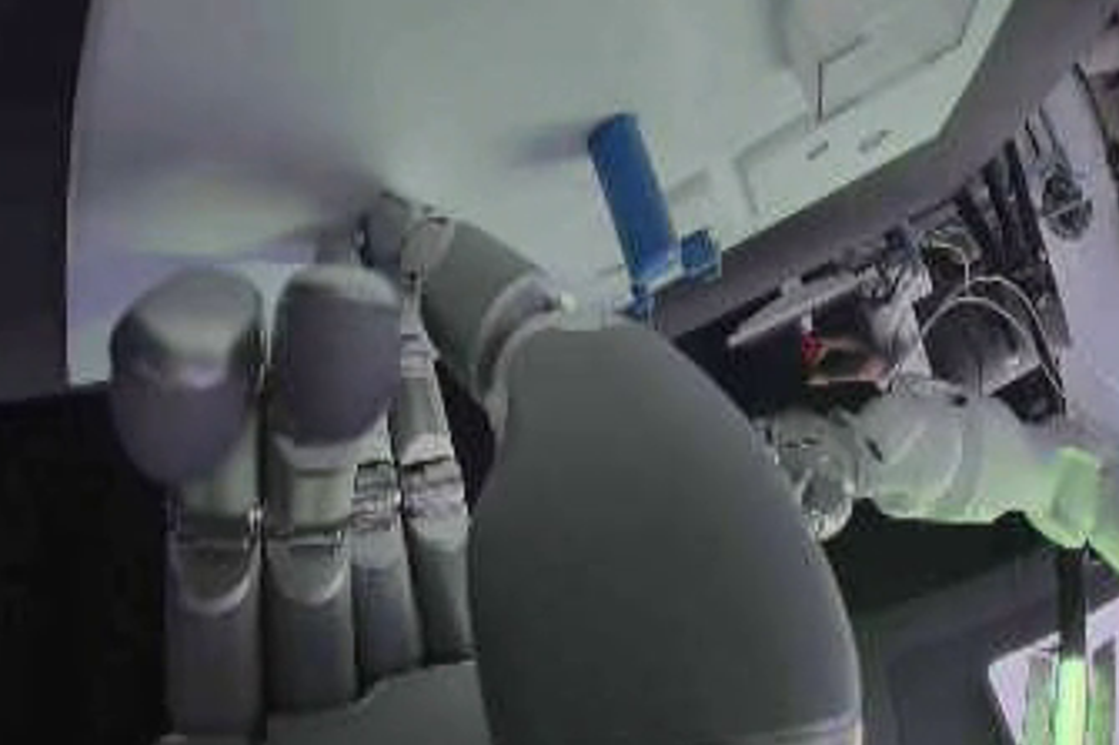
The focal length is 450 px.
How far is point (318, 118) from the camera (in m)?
0.080
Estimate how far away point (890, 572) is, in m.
2.129
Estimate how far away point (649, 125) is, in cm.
13.3
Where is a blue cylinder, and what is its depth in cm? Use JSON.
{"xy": [622, 162], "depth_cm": 11.2}
